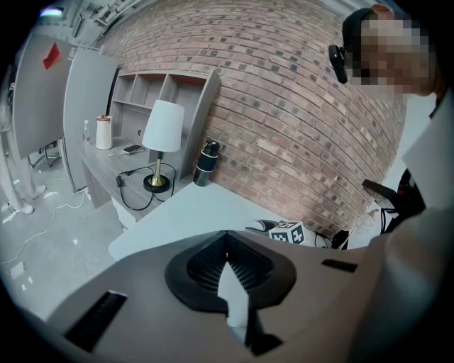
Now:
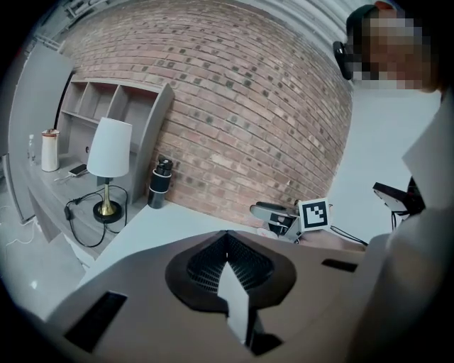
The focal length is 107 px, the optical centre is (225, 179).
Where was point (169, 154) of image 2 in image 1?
[216, 137]
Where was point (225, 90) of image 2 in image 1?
[271, 74]
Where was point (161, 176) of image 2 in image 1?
[208, 156]
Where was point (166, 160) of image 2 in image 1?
[214, 142]
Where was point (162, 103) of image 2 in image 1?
[211, 89]
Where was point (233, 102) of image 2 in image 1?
[280, 86]
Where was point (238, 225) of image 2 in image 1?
[276, 216]
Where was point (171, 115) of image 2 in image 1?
[218, 100]
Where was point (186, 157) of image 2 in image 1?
[232, 141]
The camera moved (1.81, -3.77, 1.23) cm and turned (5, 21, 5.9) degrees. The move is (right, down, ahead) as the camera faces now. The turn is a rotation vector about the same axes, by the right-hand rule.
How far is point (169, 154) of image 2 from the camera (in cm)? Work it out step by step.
Same point in image 1: (216, 137)
Lens distortion: too large to triangulate
Estimated depth ~ 53.4 cm
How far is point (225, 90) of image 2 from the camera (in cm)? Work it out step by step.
Same point in image 1: (271, 74)
Lens distortion: too large to triangulate
Estimated depth ~ 47.7 cm
